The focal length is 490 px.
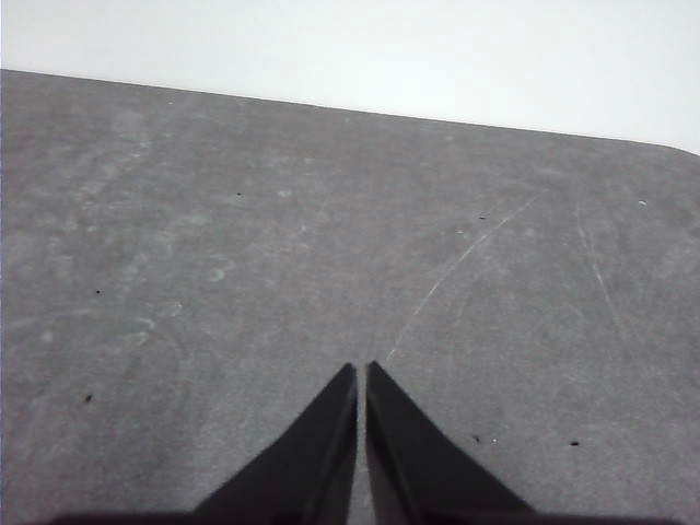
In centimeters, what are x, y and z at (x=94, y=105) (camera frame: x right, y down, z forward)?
(-30.9, -18.2, 58.1)

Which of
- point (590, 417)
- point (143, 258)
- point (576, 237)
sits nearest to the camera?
point (590, 417)

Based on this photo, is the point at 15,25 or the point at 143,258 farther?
the point at 15,25

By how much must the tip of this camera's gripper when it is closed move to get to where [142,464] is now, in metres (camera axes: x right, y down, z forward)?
(-0.098, 0.062, 0.099)

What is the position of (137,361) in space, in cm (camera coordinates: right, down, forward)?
(-12.1, 5.5, 27.0)

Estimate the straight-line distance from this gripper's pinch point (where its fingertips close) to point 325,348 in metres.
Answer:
0.177

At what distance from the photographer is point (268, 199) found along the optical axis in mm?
444

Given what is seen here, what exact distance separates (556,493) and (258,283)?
8.51 inches

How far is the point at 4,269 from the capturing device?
319mm

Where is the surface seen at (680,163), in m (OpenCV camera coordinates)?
(0.438, -0.133, 0.674)

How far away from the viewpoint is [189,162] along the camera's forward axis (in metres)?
0.487

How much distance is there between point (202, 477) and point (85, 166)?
34.2 centimetres

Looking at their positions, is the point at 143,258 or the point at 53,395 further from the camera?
the point at 143,258

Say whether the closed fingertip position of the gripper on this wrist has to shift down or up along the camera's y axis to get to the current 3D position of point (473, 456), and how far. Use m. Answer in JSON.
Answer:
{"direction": "down", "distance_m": 0.069}

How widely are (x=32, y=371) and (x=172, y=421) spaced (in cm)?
8.1

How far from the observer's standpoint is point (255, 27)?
62.0 centimetres

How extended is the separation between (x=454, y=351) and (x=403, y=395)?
8.42 inches

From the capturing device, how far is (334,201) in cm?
45.5

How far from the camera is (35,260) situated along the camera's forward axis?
1.083ft

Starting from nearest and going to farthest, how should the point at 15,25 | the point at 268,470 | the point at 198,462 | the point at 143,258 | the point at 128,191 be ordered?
the point at 268,470, the point at 198,462, the point at 143,258, the point at 128,191, the point at 15,25

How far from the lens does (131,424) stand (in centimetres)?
23.8

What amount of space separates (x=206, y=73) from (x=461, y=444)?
585 millimetres

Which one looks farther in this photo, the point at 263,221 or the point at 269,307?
the point at 263,221

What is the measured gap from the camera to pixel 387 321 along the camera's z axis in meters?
0.325

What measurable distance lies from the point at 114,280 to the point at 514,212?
354 millimetres

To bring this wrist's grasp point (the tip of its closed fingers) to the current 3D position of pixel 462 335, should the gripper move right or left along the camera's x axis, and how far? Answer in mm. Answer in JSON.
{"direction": "right", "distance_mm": 67}

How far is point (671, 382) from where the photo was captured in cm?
31.1
